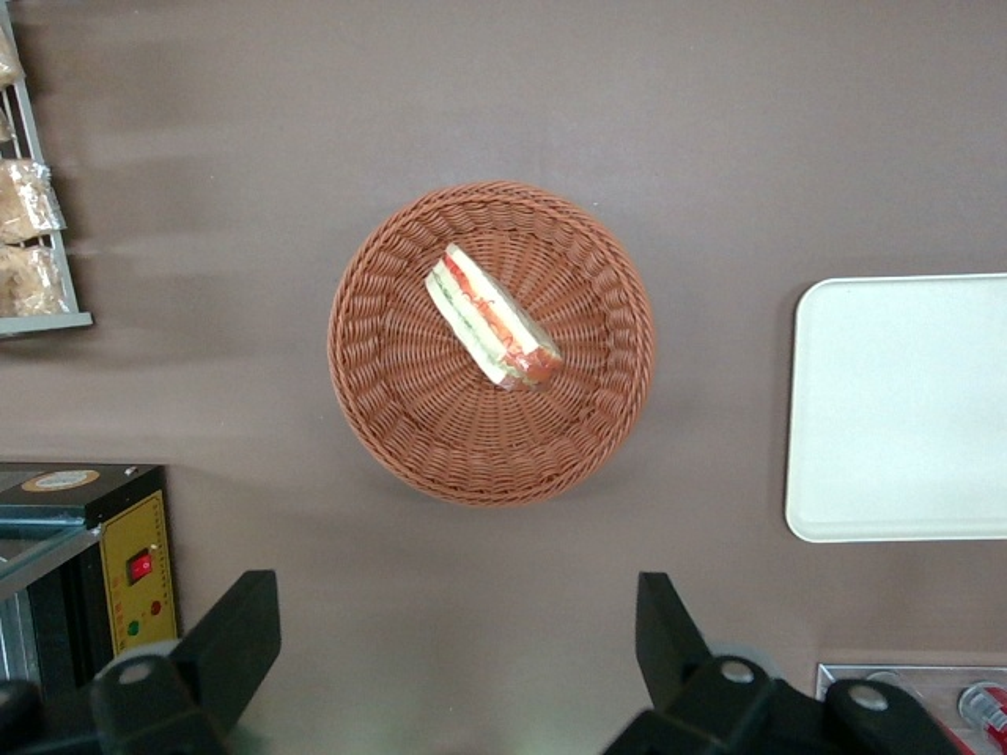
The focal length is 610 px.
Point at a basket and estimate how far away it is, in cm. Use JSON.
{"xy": [372, 401], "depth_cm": 58.2}
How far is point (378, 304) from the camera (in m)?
0.58
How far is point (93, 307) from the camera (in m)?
0.61
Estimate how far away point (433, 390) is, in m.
0.60
